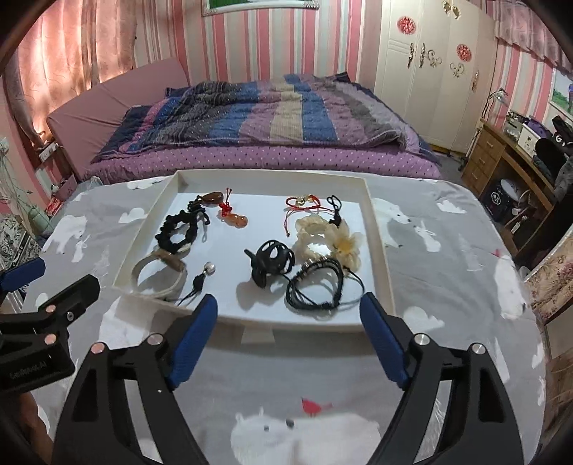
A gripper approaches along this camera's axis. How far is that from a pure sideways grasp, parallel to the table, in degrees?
50
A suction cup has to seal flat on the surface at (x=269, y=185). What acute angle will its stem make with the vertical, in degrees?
54
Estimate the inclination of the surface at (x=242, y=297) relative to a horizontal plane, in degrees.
0
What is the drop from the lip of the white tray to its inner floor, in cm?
3.1
